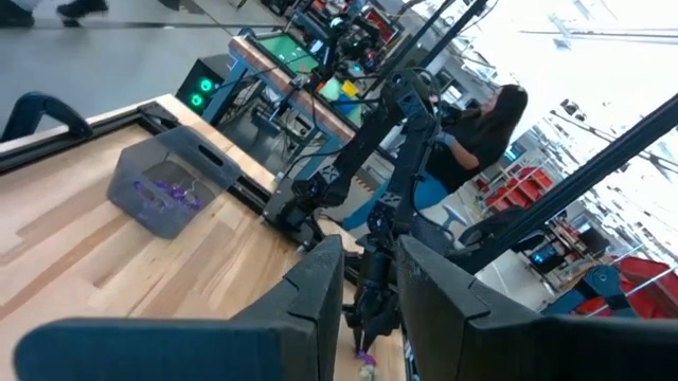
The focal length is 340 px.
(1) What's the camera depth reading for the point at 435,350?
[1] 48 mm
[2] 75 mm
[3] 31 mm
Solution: [2] 75 mm
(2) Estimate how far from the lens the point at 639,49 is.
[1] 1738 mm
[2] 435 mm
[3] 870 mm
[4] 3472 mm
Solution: [4] 3472 mm
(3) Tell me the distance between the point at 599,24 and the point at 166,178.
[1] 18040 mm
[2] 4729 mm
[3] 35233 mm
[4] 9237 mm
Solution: [2] 4729 mm
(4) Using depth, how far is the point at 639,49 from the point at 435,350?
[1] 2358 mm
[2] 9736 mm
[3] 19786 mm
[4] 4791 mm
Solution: [4] 4791 mm
